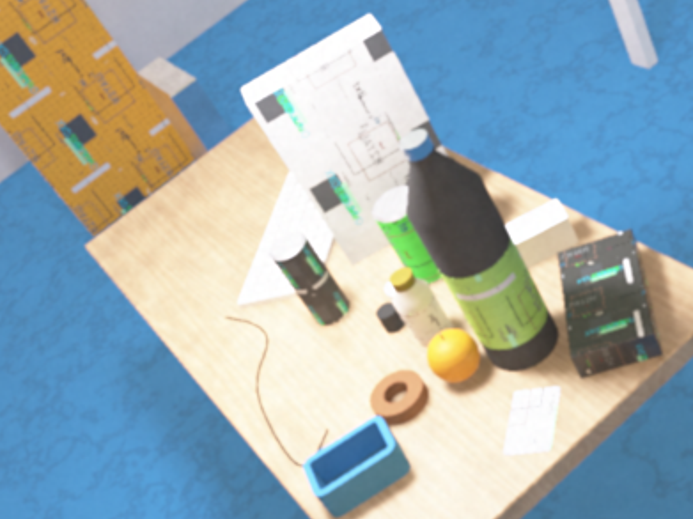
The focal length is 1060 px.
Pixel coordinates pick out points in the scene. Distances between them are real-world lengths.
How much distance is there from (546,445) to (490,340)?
139 millimetres

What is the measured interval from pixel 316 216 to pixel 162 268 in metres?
0.29

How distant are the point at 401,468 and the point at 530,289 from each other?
0.24m

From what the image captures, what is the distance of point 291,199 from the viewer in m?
1.68

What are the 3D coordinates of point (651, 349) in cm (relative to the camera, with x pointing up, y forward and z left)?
(-9.7, 111.0, -32.5)

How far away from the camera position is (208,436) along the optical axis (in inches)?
92.91

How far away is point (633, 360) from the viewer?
1.12 metres

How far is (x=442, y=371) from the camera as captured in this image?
3.955ft

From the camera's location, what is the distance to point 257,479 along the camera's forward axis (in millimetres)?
2186

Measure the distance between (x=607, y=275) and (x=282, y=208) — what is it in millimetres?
631

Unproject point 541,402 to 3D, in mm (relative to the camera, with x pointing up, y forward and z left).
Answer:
(-157, 1148, -213)

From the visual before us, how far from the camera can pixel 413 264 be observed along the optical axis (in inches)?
53.86

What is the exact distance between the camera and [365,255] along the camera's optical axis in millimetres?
1497

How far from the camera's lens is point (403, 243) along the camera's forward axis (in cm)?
134.5

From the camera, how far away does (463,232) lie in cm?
107.6

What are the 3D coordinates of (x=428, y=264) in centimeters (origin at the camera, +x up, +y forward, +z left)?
(-0.7, 136.6, -10.5)

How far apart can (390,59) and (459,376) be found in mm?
421
